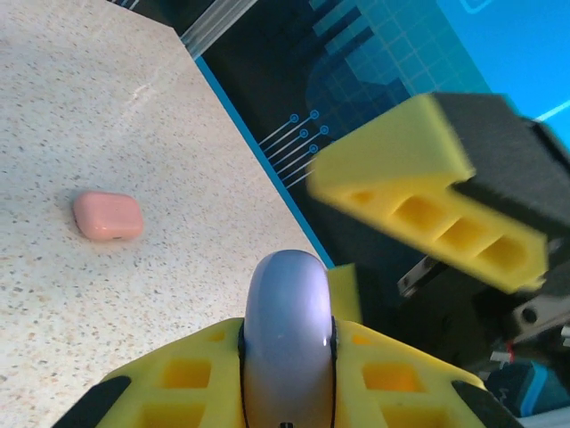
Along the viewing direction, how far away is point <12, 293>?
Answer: approx. 23.0 cm
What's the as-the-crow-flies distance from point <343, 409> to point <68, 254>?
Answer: approx. 28.0 cm
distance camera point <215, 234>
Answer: approx. 44.6 cm
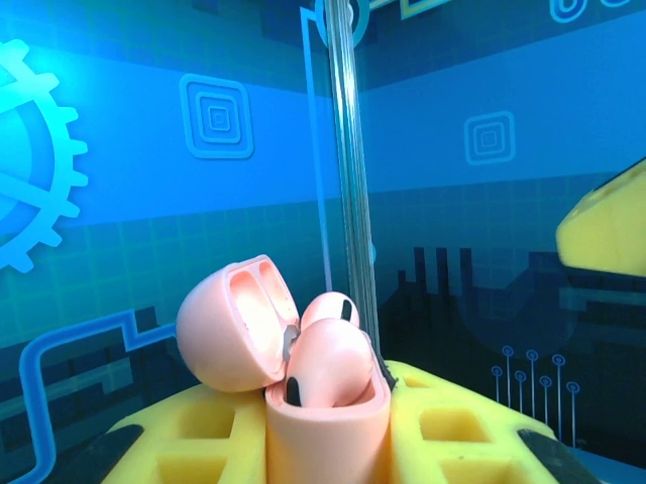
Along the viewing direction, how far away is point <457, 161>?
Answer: approx. 64.4 cm
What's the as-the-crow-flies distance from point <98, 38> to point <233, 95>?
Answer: approx. 18.8 cm
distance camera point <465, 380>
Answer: approx. 69.4 cm
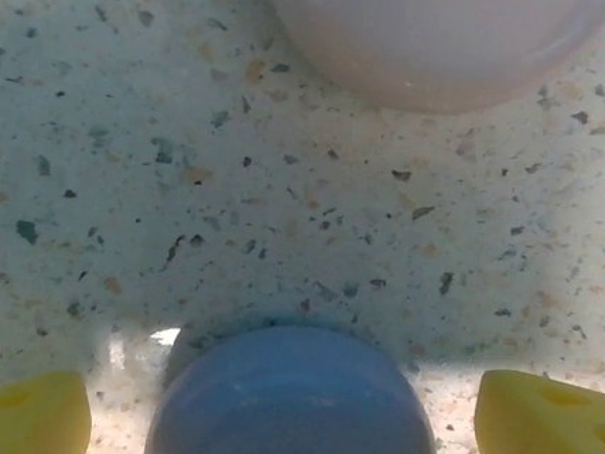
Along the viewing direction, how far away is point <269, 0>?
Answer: approx. 8.2 cm
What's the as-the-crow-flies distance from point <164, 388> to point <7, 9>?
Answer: approx. 6.9 cm
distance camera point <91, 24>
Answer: approx. 8.1 cm
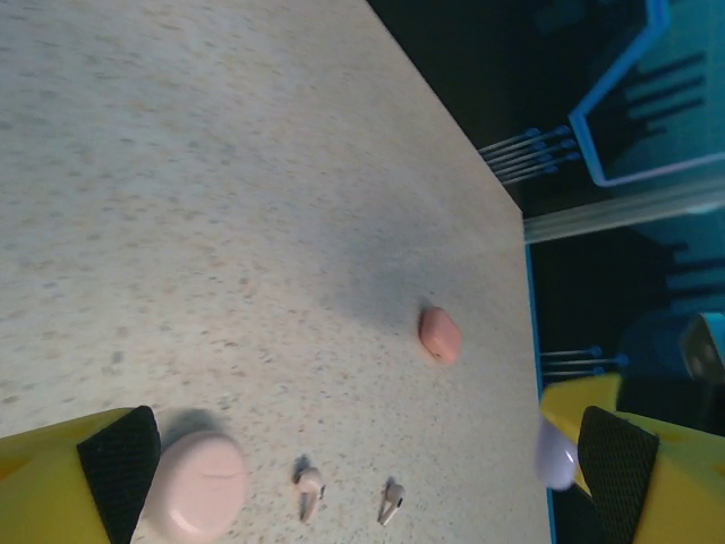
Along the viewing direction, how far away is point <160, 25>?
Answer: approx. 24.6 cm
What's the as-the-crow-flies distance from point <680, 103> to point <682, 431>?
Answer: approx. 68.4 cm
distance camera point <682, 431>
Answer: approx. 7.8 cm
